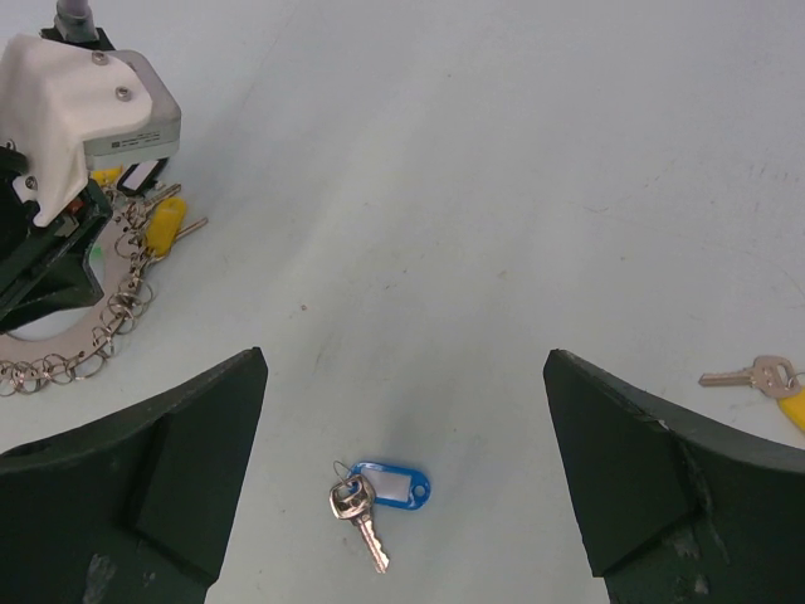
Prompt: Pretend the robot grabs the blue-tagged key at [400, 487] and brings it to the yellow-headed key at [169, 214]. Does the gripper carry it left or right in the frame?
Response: left

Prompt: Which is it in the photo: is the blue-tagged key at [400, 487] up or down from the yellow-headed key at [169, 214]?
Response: down

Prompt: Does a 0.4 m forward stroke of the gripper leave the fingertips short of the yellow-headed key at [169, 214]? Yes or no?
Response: no

